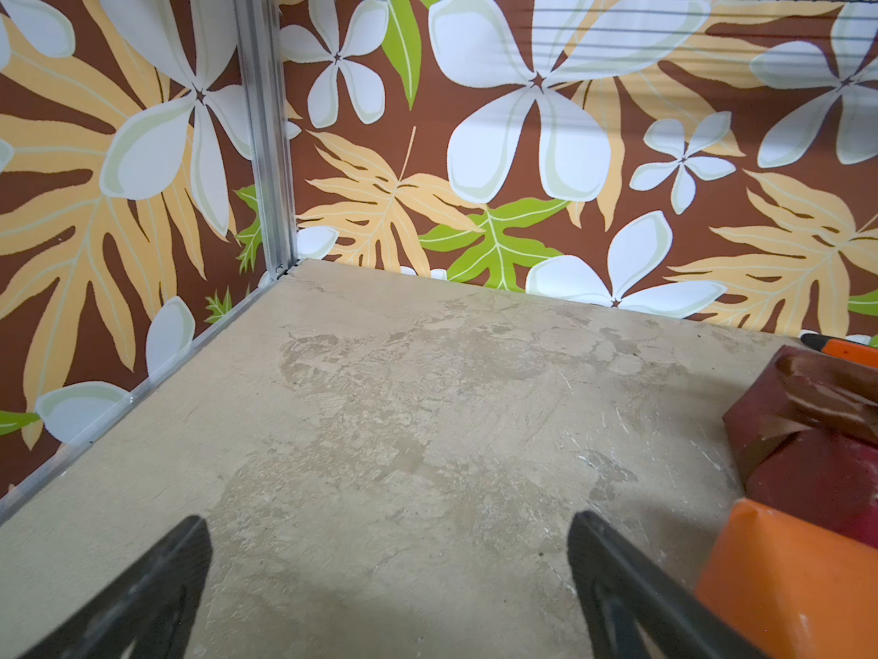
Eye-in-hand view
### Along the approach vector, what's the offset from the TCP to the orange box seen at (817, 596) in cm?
Approx. 1.0 cm.

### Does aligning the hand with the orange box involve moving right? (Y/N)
Y.

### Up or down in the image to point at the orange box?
Down.

